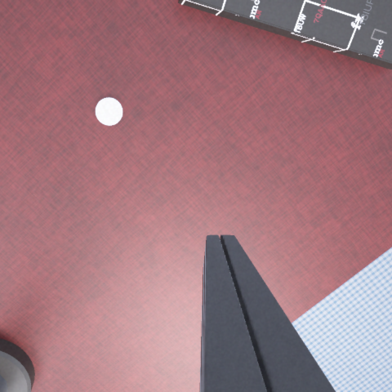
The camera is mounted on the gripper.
So which is further, pixel 341,318 or the coin at 108,111?
From the camera's viewpoint, the farther of pixel 341,318 and the coin at 108,111 is pixel 341,318.
Estimate depth: pixel 207,234.
The distance between the lens and pixel 207,234 is 372 mm.
Who's closer to the camera, pixel 136,102 or pixel 301,304?
Comparing pixel 136,102 with pixel 301,304, the nearer to the camera is pixel 136,102.
Tell me how far into the scene pixel 177,276 sits, measured from the camera.
The photo places pixel 177,276 at a depth of 379 mm.
How far is pixel 287,290 from where the picture was taken?
In this image, the depth of pixel 287,290 is roughly 405 mm.
Please determine how far apart the coin at 108,111 and pixel 177,276 are.
Going straight from the coin at 108,111 to pixel 177,276 covers 174 mm.
